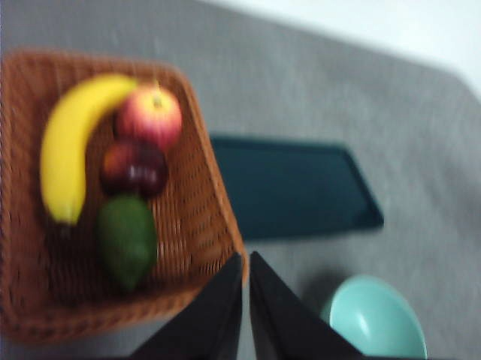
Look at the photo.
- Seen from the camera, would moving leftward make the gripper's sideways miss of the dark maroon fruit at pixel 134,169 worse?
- No.
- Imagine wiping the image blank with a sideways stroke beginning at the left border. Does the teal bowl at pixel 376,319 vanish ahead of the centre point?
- No.
